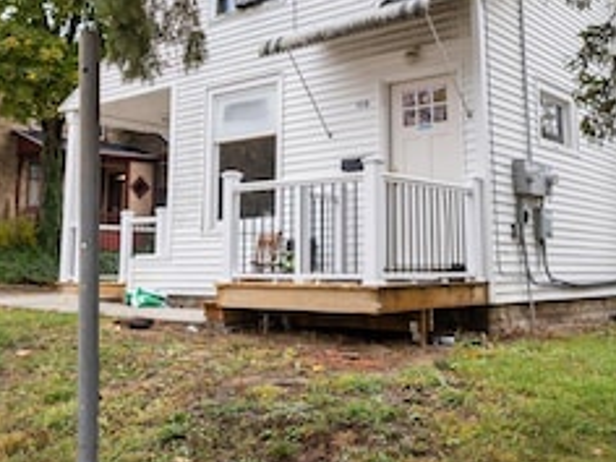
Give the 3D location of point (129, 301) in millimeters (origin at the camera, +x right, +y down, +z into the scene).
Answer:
(-2434, 910, 10870)

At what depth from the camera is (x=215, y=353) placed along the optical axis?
6484 mm

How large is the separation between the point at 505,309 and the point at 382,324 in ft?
5.17

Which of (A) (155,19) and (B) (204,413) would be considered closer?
(A) (155,19)

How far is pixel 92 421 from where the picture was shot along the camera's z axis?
135 inches

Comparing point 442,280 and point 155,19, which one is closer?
point 155,19

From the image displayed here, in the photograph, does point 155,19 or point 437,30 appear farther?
point 437,30

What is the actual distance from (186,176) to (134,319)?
102 inches

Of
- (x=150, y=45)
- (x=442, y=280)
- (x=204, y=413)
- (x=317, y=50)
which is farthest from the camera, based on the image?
(x=317, y=50)

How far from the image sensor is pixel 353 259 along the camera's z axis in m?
7.75

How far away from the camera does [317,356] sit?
261 inches

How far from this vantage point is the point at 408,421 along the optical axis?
181 inches

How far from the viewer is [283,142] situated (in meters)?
9.72

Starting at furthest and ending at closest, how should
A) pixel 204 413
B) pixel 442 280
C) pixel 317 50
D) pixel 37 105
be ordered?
pixel 37 105 > pixel 317 50 > pixel 442 280 > pixel 204 413

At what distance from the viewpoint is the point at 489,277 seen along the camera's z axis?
324 inches

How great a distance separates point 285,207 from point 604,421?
5.01m

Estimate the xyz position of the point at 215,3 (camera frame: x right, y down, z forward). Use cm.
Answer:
(-128, -316, 1044)

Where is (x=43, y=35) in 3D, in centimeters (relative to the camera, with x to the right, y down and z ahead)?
(-539, -403, 1554)

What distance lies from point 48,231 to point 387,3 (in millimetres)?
12551

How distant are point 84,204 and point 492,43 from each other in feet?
20.4

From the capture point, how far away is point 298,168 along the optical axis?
9.50 m

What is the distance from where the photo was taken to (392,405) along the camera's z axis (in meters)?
4.82

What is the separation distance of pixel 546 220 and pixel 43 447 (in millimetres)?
6319
